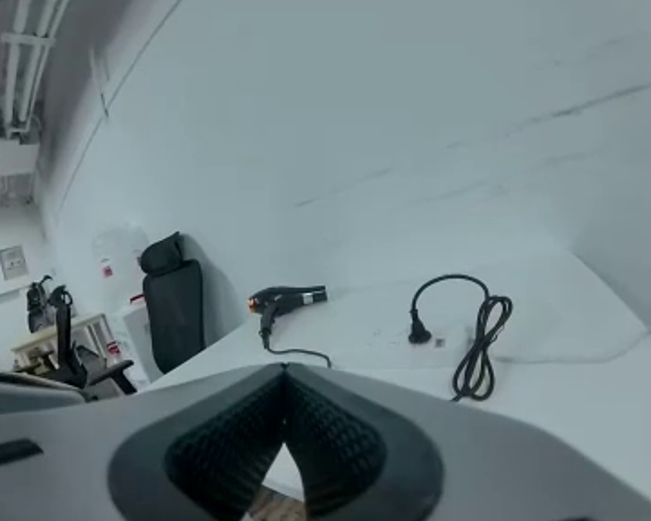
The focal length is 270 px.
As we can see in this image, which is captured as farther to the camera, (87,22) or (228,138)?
(87,22)

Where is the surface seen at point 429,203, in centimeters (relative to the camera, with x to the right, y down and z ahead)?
(27.2, -14.5, 68.7)

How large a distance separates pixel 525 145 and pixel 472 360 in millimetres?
525

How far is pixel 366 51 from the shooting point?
0.628m

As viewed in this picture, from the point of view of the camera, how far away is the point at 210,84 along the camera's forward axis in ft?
2.924

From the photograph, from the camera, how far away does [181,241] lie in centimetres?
125.0

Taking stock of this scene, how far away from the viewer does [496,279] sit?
579 millimetres

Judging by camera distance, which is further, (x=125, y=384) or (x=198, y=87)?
(x=125, y=384)

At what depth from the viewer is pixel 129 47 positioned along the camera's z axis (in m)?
1.077

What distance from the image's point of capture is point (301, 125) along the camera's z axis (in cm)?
78.2

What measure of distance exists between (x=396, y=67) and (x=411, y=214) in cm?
39.2

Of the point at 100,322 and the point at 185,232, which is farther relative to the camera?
the point at 100,322

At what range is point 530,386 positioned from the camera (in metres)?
0.281

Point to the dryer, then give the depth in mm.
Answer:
(292, 301), 833 mm

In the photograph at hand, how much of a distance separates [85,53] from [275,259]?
8.045 ft

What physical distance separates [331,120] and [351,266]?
0.444 m

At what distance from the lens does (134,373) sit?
4.531ft

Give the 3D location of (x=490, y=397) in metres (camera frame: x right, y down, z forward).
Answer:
(0.201, 0.166, 0.295)
